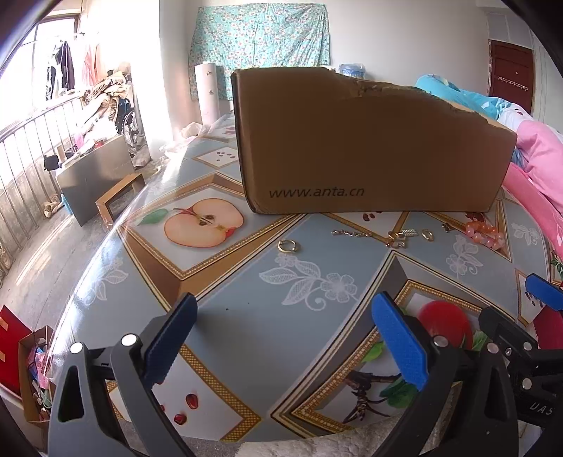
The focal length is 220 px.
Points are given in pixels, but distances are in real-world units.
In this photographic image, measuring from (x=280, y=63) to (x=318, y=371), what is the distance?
2.186 meters

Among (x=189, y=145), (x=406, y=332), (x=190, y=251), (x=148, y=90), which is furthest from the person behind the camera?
(x=148, y=90)

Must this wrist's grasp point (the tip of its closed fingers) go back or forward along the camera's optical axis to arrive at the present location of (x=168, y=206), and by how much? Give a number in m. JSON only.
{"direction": "forward", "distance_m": 0.057}

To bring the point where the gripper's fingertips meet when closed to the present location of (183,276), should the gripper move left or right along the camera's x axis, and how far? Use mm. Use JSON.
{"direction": "left", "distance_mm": 64}

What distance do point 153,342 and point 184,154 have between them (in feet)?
0.982

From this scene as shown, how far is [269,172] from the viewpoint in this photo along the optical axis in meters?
0.148

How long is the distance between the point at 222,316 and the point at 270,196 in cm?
9.4

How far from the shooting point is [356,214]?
0.570 feet

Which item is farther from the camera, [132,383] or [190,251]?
[190,251]

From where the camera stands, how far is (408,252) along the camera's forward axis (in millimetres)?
140

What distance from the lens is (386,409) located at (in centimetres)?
6.9

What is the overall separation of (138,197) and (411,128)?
0.273m

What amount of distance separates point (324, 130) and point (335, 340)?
0.124m

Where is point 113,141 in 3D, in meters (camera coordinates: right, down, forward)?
(-1.068, -0.605, 0.957)

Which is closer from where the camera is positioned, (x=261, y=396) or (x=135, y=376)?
(x=135, y=376)

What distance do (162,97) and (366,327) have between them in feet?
6.342

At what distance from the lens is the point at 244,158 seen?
141 mm

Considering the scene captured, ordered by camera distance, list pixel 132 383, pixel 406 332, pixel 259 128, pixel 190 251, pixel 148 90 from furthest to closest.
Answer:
pixel 148 90
pixel 190 251
pixel 259 128
pixel 406 332
pixel 132 383

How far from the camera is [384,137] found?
0.419 ft

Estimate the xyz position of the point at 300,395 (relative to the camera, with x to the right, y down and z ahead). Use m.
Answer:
(0.008, 0.072, 0.078)

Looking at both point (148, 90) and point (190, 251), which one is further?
point (148, 90)

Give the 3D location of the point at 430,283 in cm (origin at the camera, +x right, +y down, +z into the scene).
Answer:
(10.0, 3.2, 11.9)

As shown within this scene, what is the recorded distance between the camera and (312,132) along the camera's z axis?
127 millimetres

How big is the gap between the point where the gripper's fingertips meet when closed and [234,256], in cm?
4.0

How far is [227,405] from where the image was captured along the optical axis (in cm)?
7.4

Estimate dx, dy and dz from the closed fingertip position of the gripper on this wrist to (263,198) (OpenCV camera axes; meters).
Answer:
(-0.014, -0.064, 0.032)

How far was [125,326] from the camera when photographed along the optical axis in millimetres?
97
